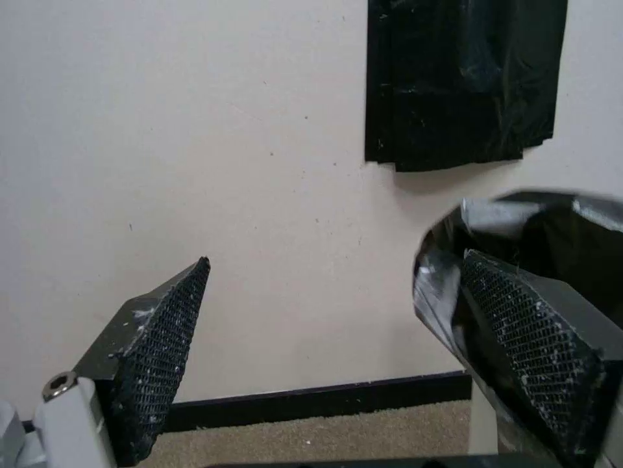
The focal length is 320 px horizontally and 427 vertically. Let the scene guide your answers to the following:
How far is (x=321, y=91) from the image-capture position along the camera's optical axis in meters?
0.50

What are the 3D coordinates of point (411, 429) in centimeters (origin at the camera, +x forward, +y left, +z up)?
(63.1, -20.2, -28.9)

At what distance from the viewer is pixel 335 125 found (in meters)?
0.52

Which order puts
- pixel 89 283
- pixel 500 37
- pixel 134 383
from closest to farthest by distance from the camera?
pixel 134 383 < pixel 500 37 < pixel 89 283

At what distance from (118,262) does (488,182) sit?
2.199 feet

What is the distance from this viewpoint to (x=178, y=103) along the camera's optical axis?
1.626 feet

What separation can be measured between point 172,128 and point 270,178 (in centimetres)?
16.6

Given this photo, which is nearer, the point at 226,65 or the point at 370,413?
the point at 226,65

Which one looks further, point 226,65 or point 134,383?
point 226,65

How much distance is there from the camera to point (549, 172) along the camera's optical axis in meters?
0.55

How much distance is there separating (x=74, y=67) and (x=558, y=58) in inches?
29.48

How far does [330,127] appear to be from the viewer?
1.706 ft

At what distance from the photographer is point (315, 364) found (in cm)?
65.0

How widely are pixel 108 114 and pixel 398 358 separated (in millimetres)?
620

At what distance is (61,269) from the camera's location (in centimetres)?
56.7

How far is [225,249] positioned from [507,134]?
1.646ft

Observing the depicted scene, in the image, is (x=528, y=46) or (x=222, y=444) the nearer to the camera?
(x=528, y=46)

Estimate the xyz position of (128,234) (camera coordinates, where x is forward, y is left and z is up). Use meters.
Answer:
(0.554, 0.319, 0.004)

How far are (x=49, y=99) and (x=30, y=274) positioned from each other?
248 mm

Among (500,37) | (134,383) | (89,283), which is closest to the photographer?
(134,383)

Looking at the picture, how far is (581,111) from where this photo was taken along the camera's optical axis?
52.3 centimetres

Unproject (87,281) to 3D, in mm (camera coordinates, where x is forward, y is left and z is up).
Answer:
(576, 407, -61)

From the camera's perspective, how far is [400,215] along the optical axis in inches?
22.50
